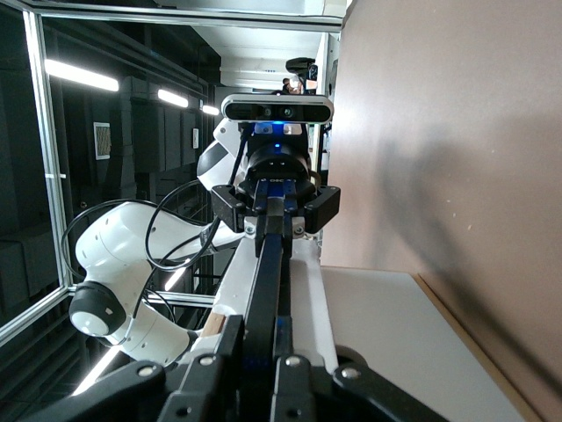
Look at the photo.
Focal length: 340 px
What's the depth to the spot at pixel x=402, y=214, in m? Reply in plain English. In camera coordinates, the spot at pixel x=402, y=214 has a depth of 0.455 m.
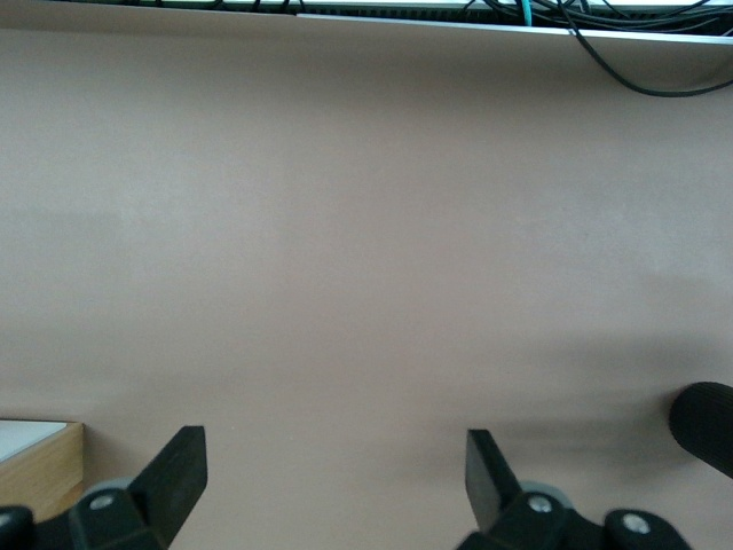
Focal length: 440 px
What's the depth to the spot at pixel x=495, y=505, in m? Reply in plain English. In camera coordinates, the spot at pixel x=495, y=505 has a depth of 0.115 m.
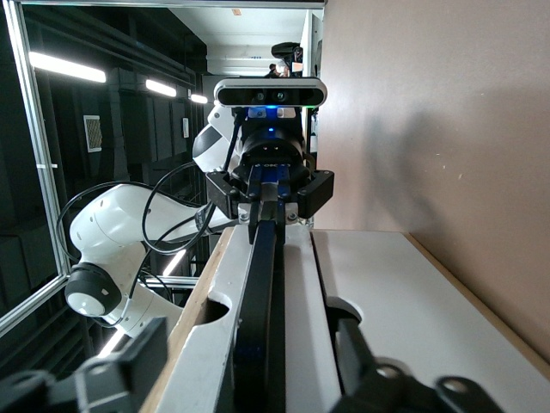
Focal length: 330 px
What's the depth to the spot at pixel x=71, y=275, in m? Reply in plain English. In camera coordinates, the spot at pixel x=71, y=275 has a depth of 0.590 m.
